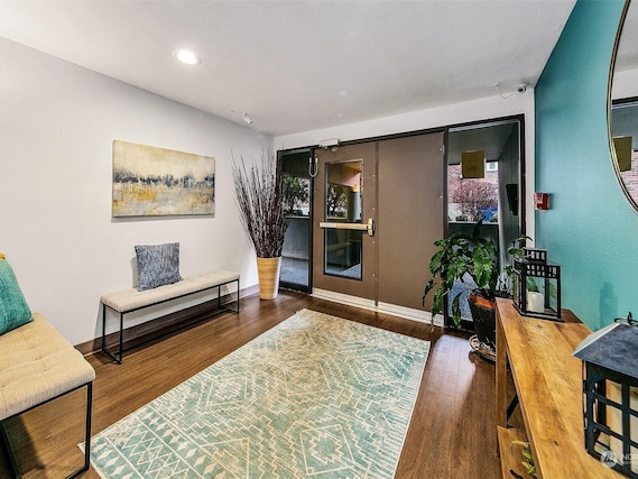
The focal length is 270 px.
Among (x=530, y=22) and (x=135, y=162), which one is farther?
(x=135, y=162)

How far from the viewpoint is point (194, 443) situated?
4.72ft

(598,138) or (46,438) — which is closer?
(598,138)

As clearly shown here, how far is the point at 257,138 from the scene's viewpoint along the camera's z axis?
4027 millimetres

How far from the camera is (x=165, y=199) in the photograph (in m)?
2.90

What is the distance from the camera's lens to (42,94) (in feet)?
6.89

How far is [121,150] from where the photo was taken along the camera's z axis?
8.34 ft

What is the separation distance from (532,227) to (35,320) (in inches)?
160

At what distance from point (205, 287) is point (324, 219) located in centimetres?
185

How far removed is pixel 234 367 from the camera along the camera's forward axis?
2156 millimetres

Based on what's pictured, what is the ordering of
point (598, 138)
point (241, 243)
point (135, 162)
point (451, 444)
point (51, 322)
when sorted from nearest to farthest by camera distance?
point (598, 138), point (451, 444), point (51, 322), point (135, 162), point (241, 243)

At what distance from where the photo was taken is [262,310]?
3437mm

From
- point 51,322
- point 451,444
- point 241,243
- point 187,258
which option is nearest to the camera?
point 451,444

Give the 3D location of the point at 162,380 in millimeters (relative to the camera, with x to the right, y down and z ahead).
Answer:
(-1153, 1040, 2000)

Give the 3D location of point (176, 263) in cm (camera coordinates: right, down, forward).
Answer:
(-153, 25, 293)

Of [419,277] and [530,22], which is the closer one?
[530,22]

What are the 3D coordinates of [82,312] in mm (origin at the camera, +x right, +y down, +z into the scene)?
(-2032, 626, 2353)

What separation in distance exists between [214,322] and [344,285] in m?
1.73

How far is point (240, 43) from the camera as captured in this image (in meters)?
1.90

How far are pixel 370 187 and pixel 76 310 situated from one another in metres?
3.23

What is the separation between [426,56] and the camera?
2.03m

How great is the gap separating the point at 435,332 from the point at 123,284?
317cm

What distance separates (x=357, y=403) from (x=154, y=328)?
2.26 metres
